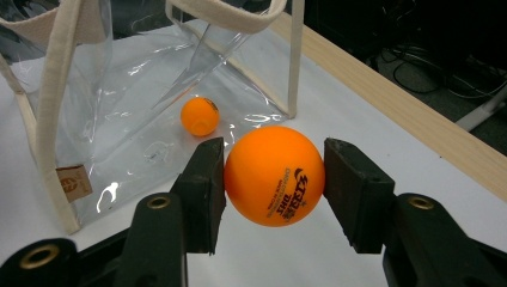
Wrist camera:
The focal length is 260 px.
I need to know whether the ball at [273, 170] is narrow enough for fingers that open to 17 millimetres. Is it? no
For moving the bag at [104, 92] to the ball, state the direction in the image: up or down. down
Is the ball to the right of the small label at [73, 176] or to the left of it, in the image? right
In the picture, would the ball be moved right or left to get to the bag at [104, 92]? left
